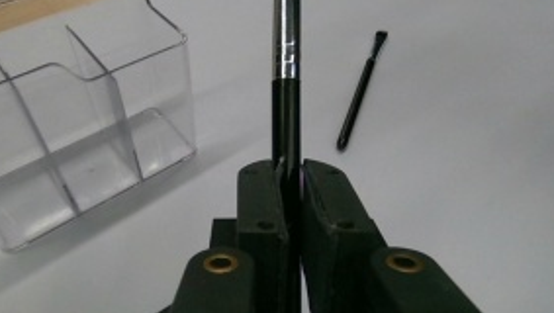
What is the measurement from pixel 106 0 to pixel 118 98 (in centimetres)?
6.4

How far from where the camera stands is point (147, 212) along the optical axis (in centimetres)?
24.4

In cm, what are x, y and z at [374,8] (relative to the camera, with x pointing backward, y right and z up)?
(-41.4, 9.1, 13.9)

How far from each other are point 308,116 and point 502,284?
0.516 ft

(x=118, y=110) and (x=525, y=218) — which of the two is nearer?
(x=118, y=110)

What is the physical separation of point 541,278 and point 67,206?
0.853ft

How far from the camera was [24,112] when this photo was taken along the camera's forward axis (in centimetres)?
17.4

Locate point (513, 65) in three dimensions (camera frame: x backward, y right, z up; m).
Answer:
(-0.366, 0.194, 0.075)

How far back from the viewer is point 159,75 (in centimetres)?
21.3

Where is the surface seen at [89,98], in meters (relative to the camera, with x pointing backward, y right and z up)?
(-0.192, -0.087, 0.027)

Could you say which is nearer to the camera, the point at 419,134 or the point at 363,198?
the point at 363,198

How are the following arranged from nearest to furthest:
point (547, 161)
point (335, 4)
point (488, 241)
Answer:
point (488, 241) → point (547, 161) → point (335, 4)

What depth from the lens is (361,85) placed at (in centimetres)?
32.9

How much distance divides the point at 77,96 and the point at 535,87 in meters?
0.33

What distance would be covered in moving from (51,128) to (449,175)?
23.4 centimetres

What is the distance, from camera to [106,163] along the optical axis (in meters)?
0.23

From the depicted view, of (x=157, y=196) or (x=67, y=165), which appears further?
(x=157, y=196)

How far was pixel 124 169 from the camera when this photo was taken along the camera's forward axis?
0.779ft

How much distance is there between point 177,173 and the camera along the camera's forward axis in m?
0.27

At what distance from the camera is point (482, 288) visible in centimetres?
22.9

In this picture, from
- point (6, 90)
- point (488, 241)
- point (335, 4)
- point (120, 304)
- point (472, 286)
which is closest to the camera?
point (6, 90)

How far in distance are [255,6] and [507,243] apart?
11.32 inches

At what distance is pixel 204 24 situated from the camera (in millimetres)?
377
